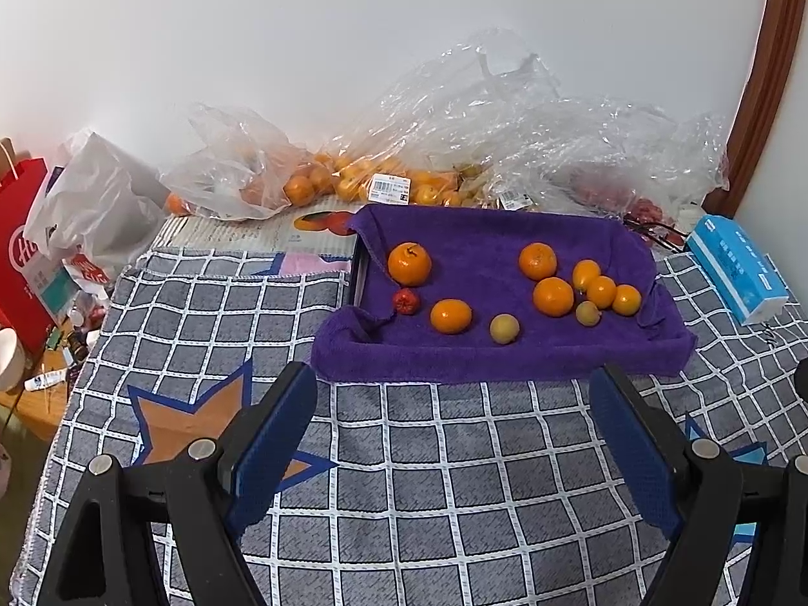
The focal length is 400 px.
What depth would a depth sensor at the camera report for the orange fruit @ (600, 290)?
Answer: 15.1 inches
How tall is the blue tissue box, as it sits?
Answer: 3.2 inches
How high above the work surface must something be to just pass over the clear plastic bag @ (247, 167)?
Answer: 6.1 inches
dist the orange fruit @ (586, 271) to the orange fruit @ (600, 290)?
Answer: 1.3 inches
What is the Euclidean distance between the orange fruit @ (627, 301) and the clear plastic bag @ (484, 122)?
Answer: 11.3 inches
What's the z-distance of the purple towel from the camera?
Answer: 17.8 inches
